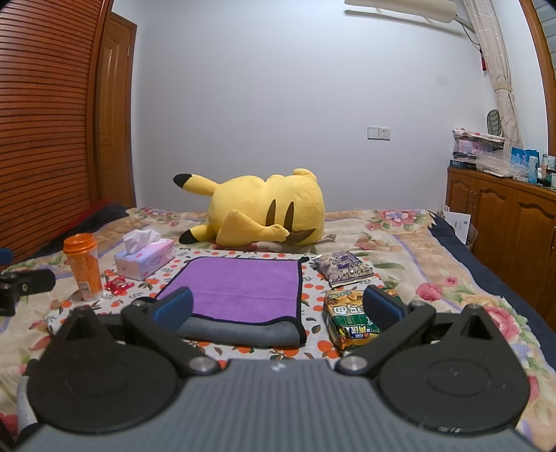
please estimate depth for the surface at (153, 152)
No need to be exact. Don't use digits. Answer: one hundred eighty-eight centimetres
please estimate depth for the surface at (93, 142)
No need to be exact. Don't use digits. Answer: eighty-eight centimetres
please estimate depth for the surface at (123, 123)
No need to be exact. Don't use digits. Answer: one hundred seventy-one centimetres
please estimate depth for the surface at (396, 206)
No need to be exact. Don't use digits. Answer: one hundred seventy-nine centimetres
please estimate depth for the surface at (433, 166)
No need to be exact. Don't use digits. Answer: one hundred sixty-six centimetres
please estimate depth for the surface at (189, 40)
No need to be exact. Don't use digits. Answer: one hundred fifty-nine centimetres
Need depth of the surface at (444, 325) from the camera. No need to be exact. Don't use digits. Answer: eight centimetres
